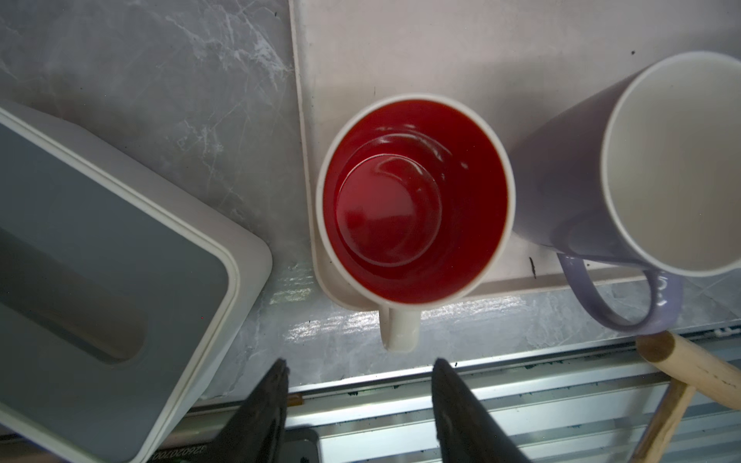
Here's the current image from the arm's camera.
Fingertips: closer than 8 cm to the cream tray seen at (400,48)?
no
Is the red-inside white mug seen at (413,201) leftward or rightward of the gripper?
right
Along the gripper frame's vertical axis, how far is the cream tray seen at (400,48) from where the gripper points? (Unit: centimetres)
up 11.1
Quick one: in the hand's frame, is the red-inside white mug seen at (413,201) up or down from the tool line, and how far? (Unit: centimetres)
up 2.4
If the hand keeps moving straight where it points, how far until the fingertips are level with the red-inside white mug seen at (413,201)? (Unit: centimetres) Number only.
10.1
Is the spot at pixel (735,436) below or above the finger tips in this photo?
below
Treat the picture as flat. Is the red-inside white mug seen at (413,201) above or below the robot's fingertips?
above
